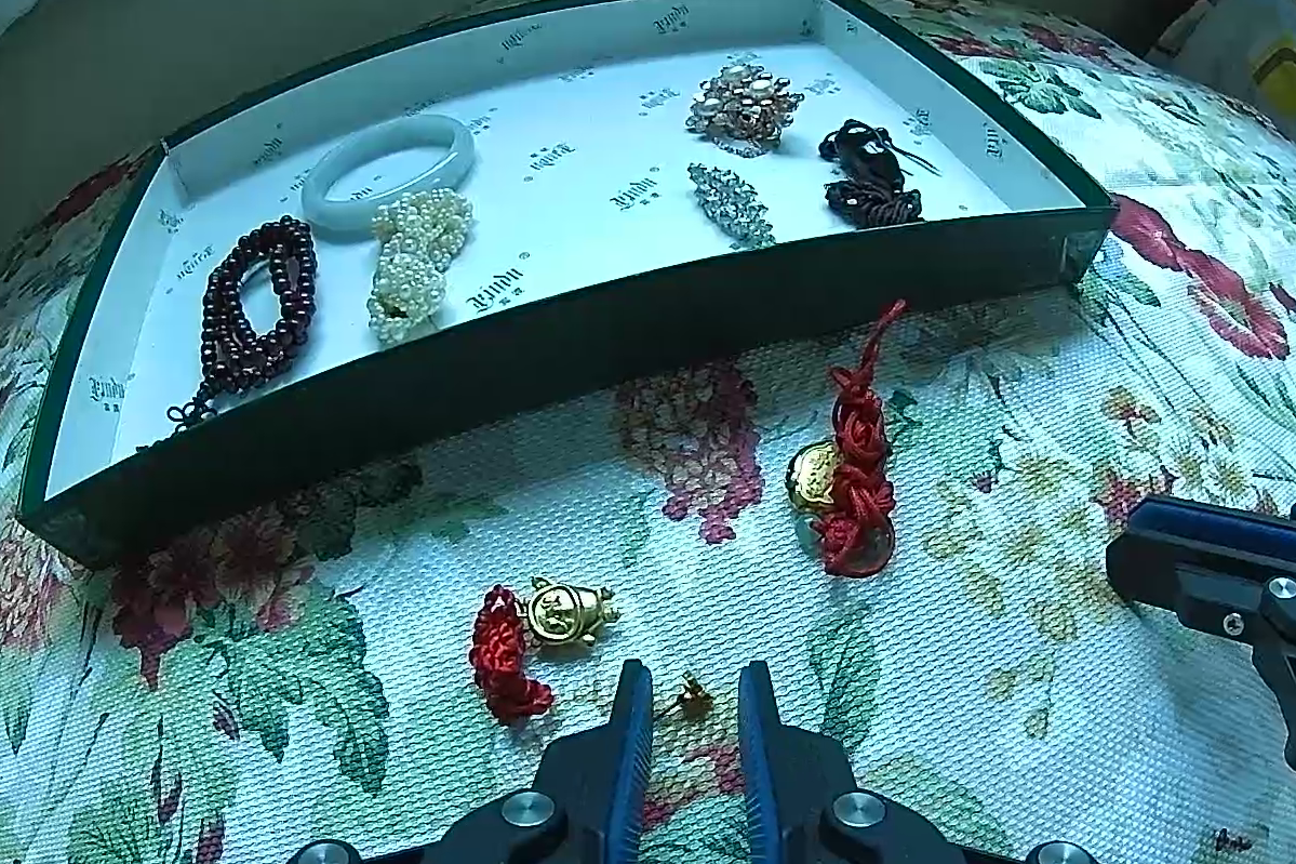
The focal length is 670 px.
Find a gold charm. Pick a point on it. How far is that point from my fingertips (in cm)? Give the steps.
Where the fingertips would meet: at (694, 692), depth ≈ 13.1 cm
Gold charm: at (561, 613), depth ≈ 13.2 cm
Forward = object depth - fingertip depth = 13.2 - 13.1 = 0.1 cm
Right of the fingertips ≈ -2.7 cm
Down from the fingertips ≈ -1.6 cm
Straight-line distance = √(forward² + right² + down²) = √(0.1² + (-2.7)² + (-1.6)²) = 3.1 cm
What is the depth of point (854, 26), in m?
0.24
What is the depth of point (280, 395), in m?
0.12
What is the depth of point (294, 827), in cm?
11.3
